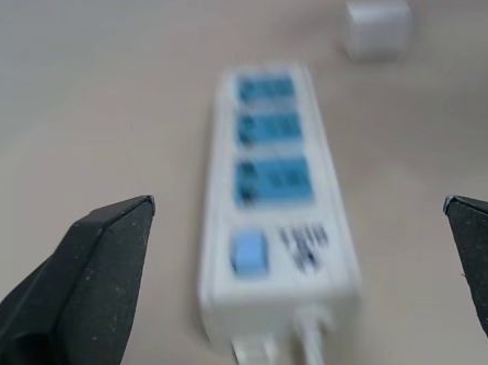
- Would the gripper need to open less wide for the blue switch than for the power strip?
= yes
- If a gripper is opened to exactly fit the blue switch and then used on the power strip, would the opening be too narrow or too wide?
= too narrow
